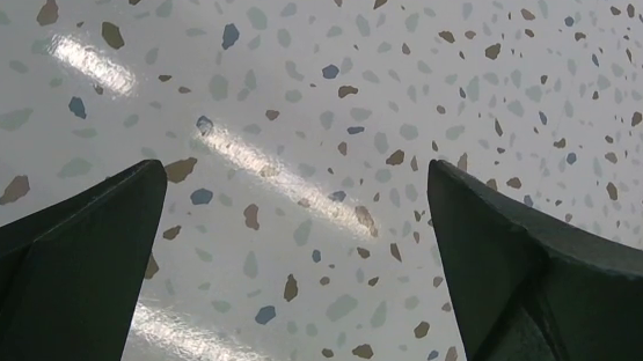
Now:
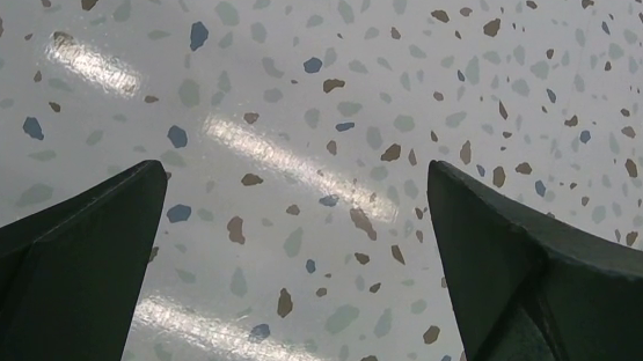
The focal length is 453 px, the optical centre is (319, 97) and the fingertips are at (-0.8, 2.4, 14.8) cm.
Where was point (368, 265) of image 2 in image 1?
[368, 260]
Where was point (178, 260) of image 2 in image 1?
[198, 240]
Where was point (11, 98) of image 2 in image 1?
[59, 78]
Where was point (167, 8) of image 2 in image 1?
[204, 9]
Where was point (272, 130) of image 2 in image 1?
[290, 127]
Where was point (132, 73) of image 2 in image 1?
[169, 65]
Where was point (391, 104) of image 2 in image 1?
[398, 113]
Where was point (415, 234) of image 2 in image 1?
[412, 235]
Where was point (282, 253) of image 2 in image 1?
[291, 242]
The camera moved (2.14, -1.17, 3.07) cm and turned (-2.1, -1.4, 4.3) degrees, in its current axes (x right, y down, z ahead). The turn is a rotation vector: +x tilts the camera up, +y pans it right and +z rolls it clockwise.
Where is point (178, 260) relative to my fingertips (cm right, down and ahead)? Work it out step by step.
Same point in image 1: (198, 240)
Lens distortion: small
Corrected for the turn = (198, 240) rotated by (2.1, 1.4, -4.3) degrees = (221, 229)
Disparity in x = 221 − 178 = 43 px
Pixels from centre = 221 − 319 = -98 px
Depth = (focal length × move right − pixels from centre × move ahead) / disparity = (453 × 2.14 − (-98) × 3.07) / 43 = (969.42 − (-300.86)) / 43 = 1270.28 / 43 = 29.5 cm
Right of the camera = (x − centre x) × depth / focal length = (178 − 319) × 29.5 / 453 = -9.2 cm
Down from the camera = (y − centre y) × depth / focal length = (260 − 97) × 29.5 / 453 = 10.6 cm
From the fingertips = (right, down, depth) − fingertips = (-9.2, 10.6, 29.5) − (-0.8, 2.4, 14.8) = (-8.4, 8.2, 14.7) cm
Is that point where the fingertips would close? no
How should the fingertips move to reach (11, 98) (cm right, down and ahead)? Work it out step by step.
Same point in image 1: (59, 78)
Lens distortion: small
Corrected for the turn = (59, 78) rotated by (2.1, 1.4, -4.3) degrees = (72, 81)
Disparity in x = 72 − 11 = 61 px
Pixels from centre = 72 − 319 = -247 px
Depth = (focal length × move right − pixels from centre × move ahead) / disparity = (453 × 2.14 − (-247) × 3.07) / 61 = (969.42 − (-758.29)) / 61 = 1727.71 / 61 = 28.3 cm
Right of the camera ≈ -19.5 cm
Down from the camera ≈ 0.1 cm
From the fingertips = (right, down, depth) − fingertips = (-19.5, 0.1, 28.3) − (-0.8, 2.4, 14.8) = (-18.7, -2.3, 13.5) cm
Is that point where the fingertips would close? no
